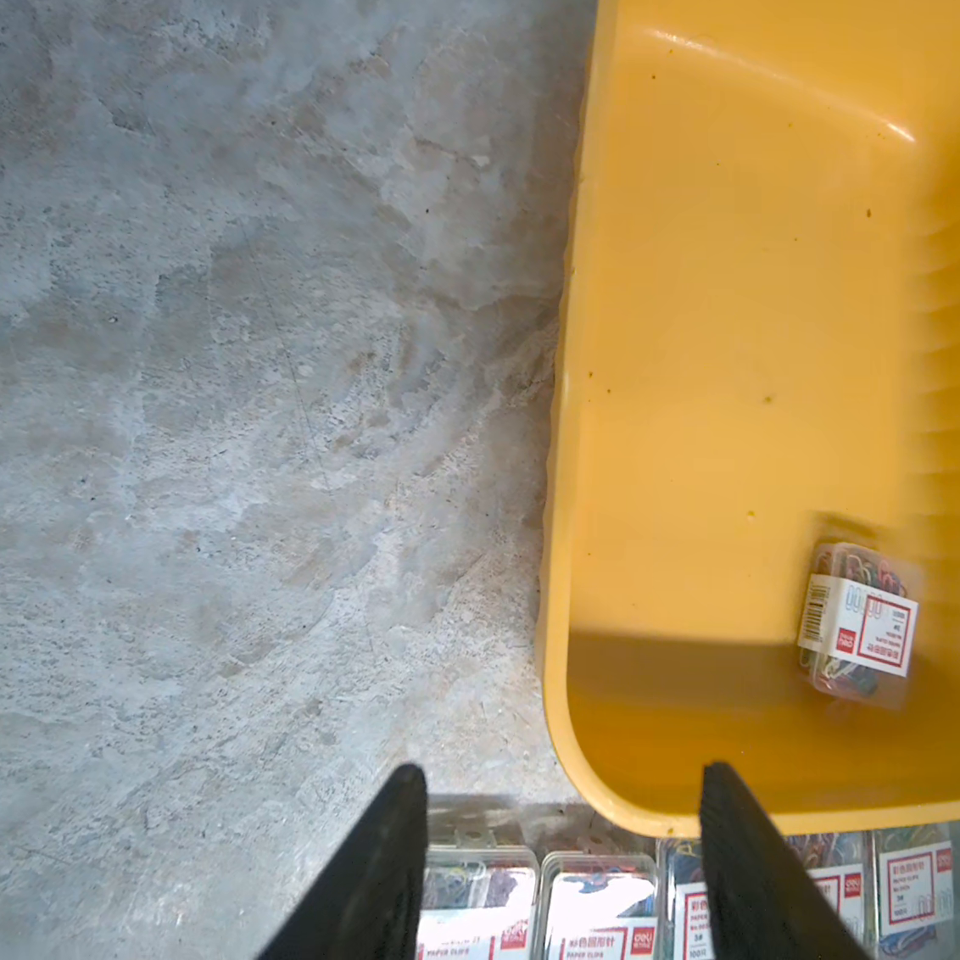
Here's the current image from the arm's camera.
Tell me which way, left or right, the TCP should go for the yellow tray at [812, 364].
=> right
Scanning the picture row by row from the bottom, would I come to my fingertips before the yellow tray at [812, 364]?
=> yes
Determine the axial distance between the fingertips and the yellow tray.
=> approx. 23.6 centimeters
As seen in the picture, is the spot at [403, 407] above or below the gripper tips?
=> above
